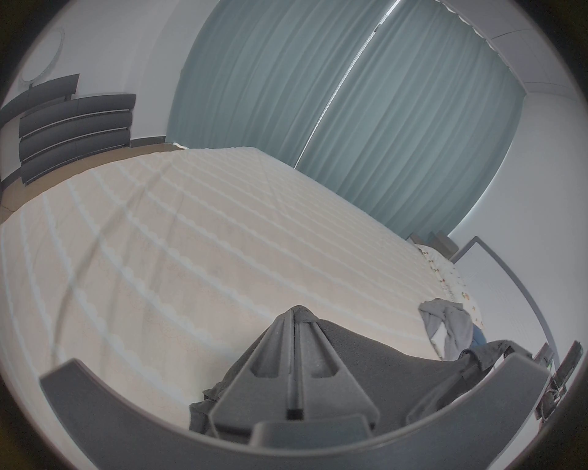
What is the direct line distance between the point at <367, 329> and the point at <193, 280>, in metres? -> 0.335 m
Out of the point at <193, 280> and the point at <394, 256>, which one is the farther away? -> The point at <394, 256>
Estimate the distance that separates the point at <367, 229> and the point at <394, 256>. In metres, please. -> 0.189 m
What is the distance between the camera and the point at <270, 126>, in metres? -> 1.163 m
